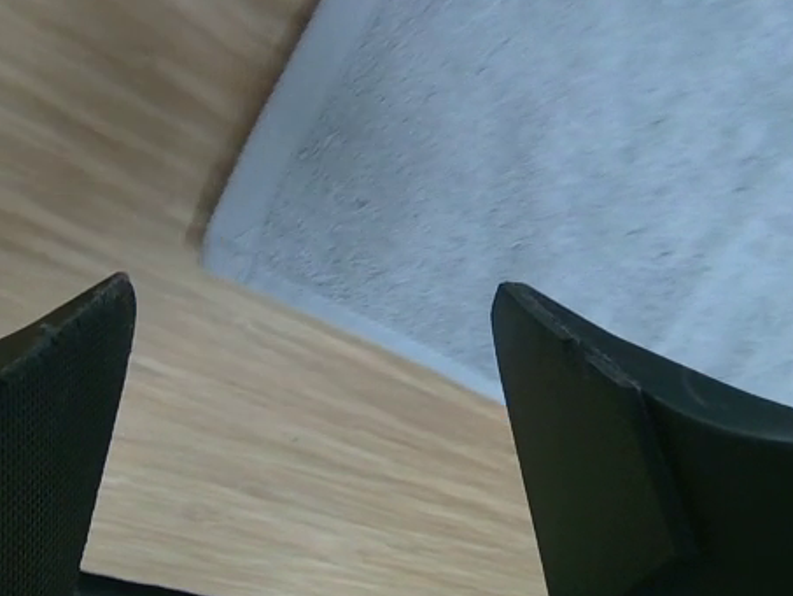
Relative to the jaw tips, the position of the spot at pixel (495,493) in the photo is lower.
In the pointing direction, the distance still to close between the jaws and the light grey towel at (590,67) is 78 mm.
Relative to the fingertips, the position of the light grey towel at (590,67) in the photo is higher.
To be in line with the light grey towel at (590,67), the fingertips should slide 79 mm to the right.
